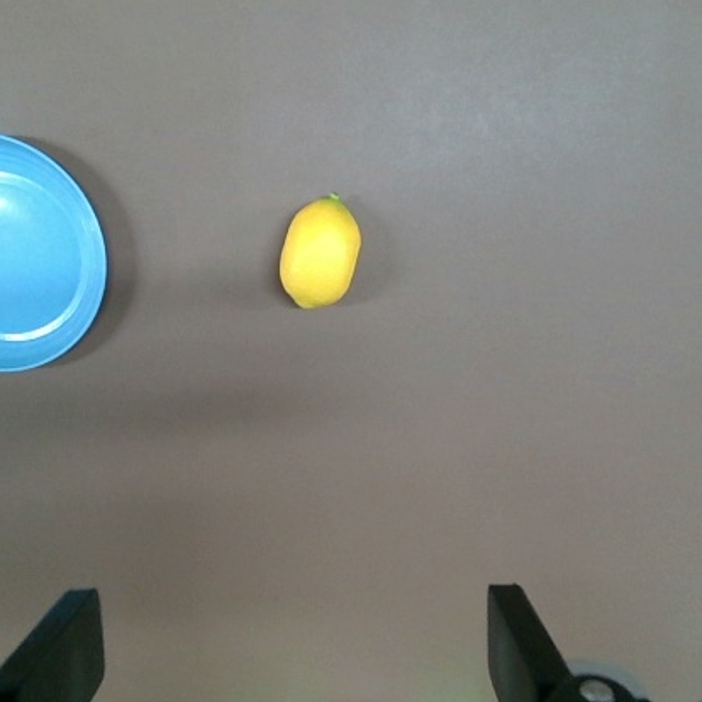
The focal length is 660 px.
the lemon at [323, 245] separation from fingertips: 37 cm
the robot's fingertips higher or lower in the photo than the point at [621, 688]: higher
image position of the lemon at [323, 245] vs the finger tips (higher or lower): higher
